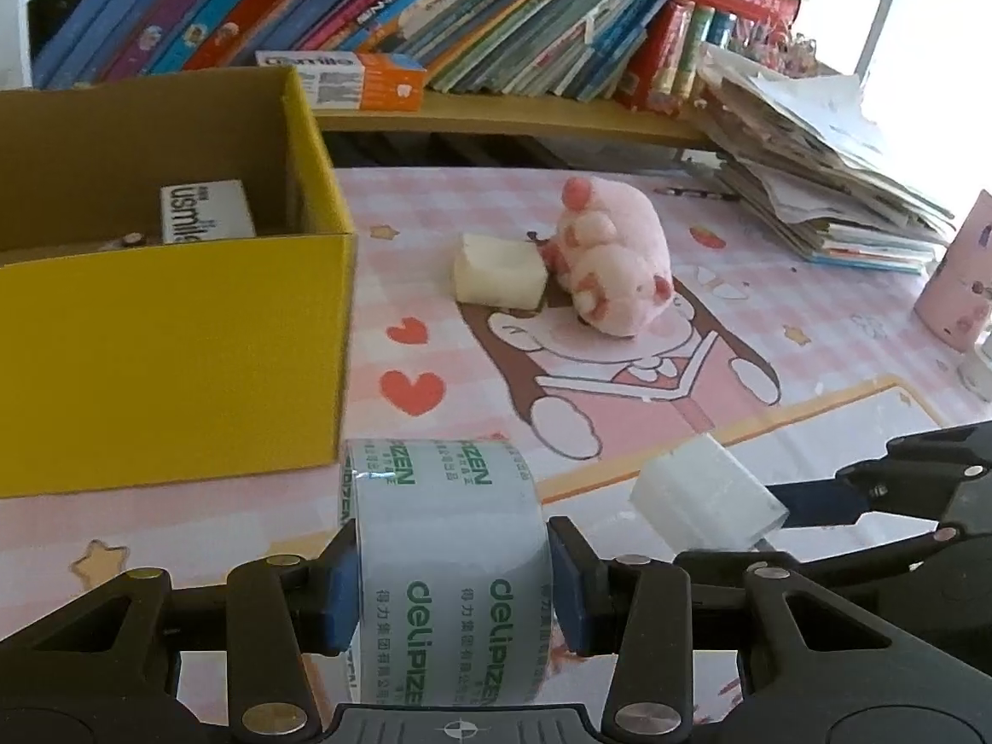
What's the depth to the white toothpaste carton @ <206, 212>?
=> Approximately 34.4 centimetres.
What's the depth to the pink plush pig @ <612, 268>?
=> Approximately 37.0 centimetres.
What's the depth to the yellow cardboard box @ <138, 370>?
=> Approximately 20.9 centimetres.
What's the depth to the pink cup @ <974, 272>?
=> Approximately 48.5 centimetres.
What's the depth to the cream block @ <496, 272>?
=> Approximately 38.7 centimetres.
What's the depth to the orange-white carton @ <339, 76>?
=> Approximately 48.3 centimetres.
